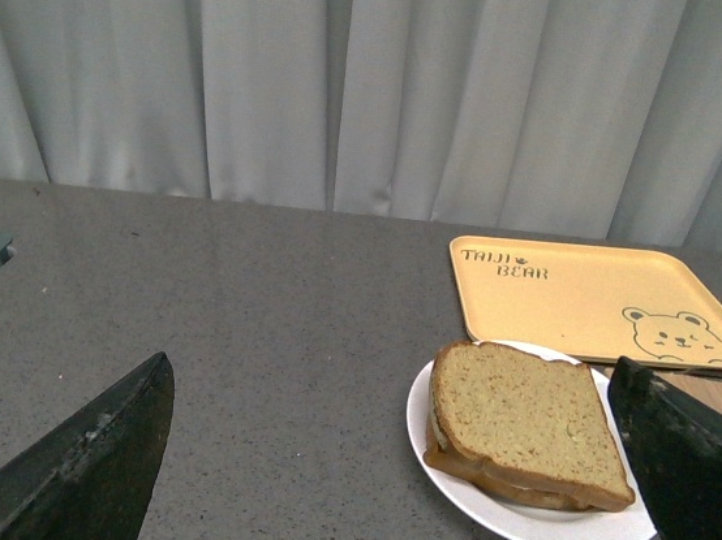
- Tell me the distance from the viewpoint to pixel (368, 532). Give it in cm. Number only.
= 35.8
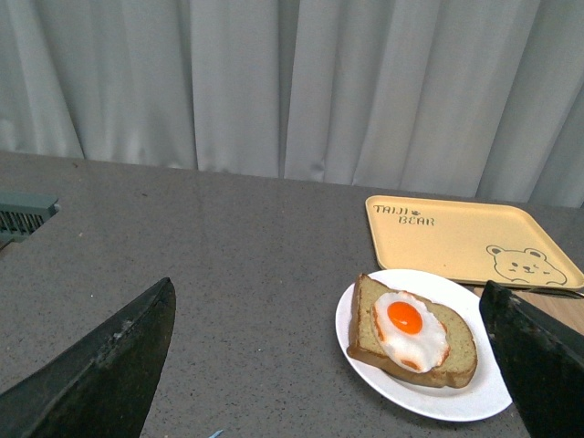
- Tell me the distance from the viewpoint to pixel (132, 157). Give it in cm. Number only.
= 78.8
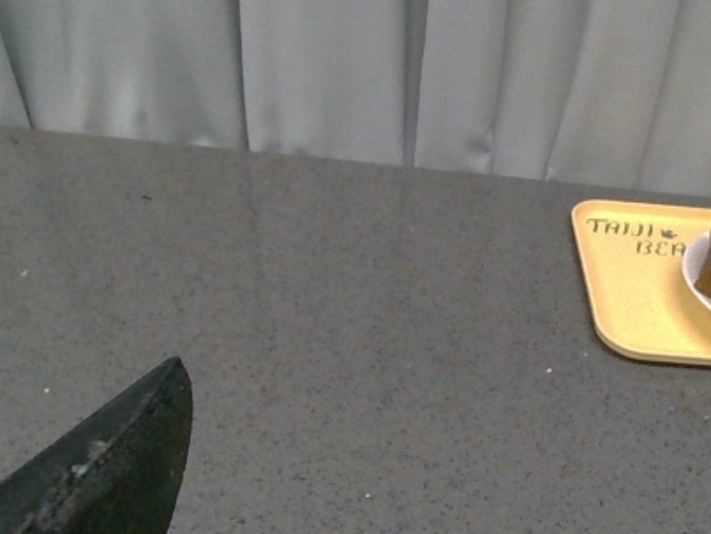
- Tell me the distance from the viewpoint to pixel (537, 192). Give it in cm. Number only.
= 72.5
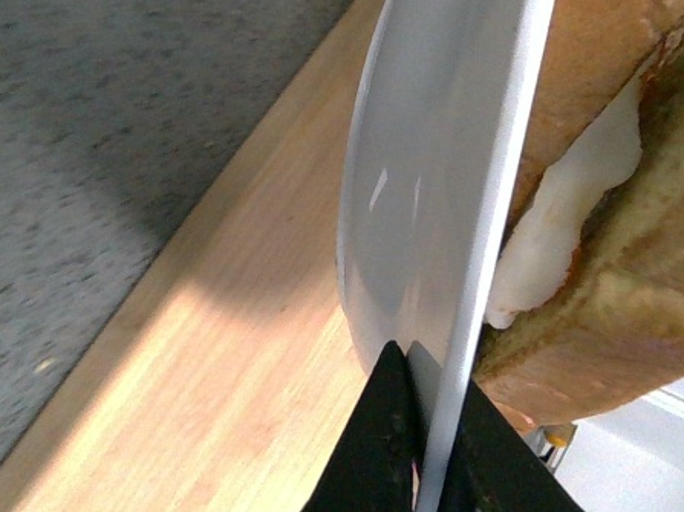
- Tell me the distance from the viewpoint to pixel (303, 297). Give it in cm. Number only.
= 23.6
